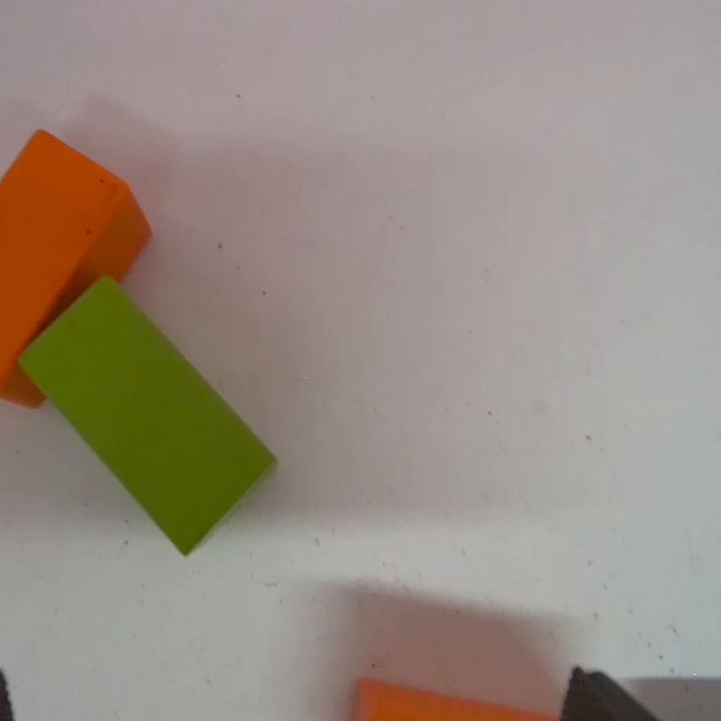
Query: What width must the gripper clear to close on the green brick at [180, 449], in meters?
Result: 0.029 meters
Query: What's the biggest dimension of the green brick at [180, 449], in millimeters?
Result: 60 millimeters
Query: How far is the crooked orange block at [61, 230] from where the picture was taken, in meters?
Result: 0.158 meters
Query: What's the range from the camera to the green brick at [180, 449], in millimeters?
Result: 147 millimeters
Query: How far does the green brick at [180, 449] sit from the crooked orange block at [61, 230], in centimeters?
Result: 6.0 centimeters
